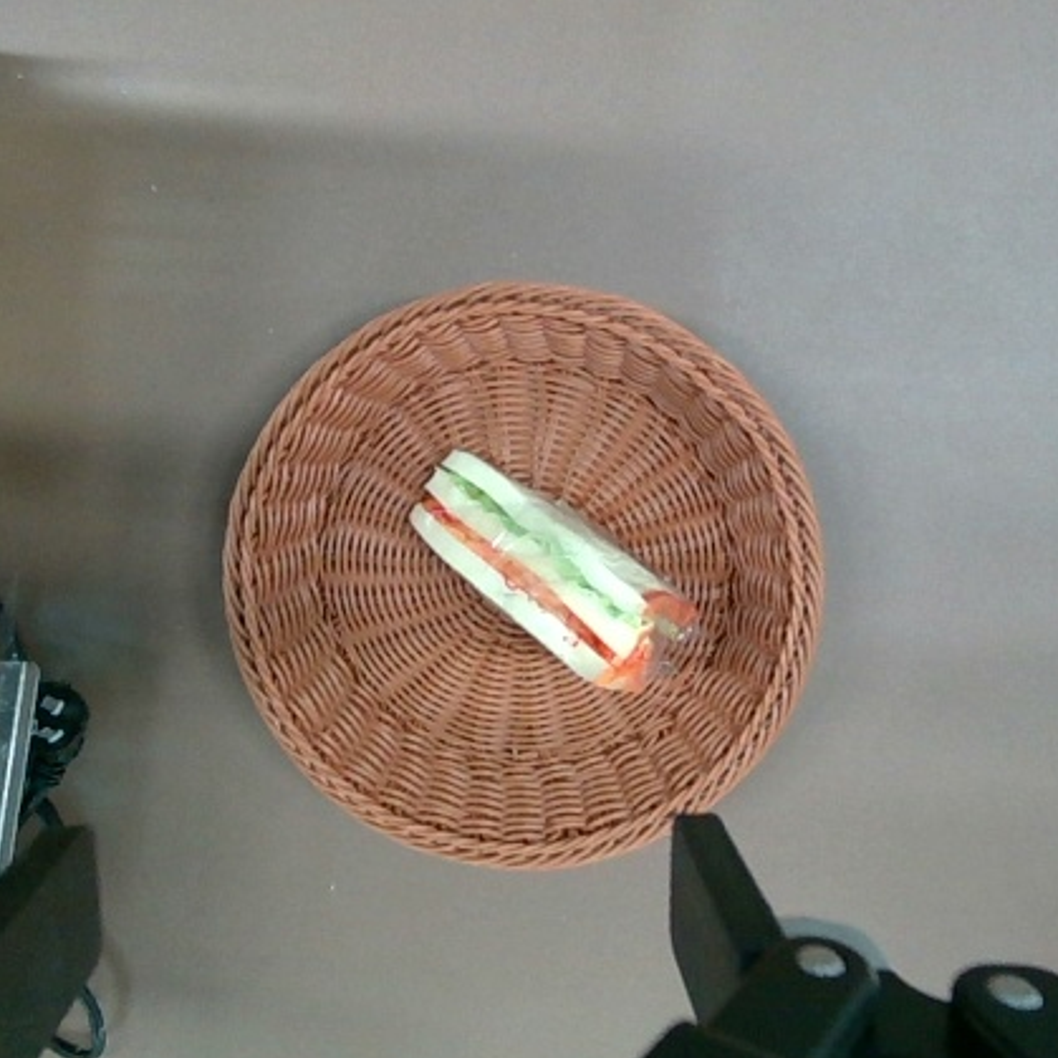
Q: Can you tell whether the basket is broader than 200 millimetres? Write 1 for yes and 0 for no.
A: 1
